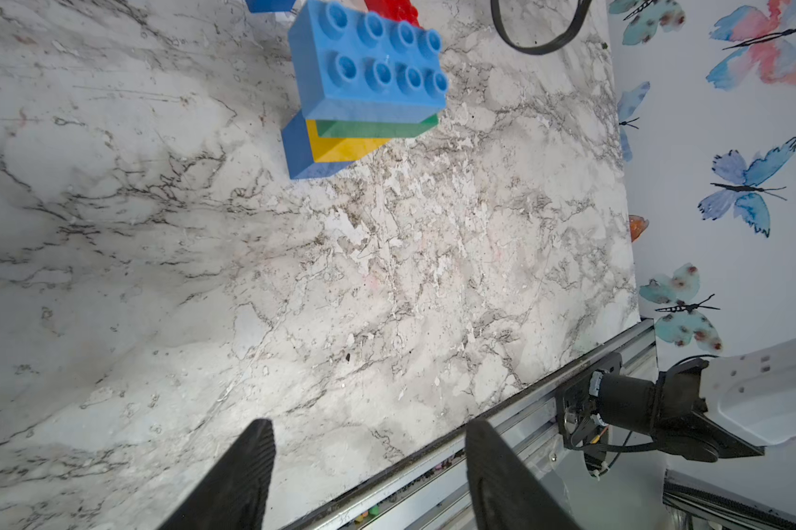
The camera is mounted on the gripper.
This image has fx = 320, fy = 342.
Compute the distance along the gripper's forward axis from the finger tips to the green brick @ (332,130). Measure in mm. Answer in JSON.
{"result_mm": 87}
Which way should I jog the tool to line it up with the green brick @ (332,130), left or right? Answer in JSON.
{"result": "left"}
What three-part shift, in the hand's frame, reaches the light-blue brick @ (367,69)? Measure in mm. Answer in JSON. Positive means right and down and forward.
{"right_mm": 0, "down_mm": -92, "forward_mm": 72}
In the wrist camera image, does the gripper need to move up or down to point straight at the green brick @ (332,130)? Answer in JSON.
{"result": "up"}
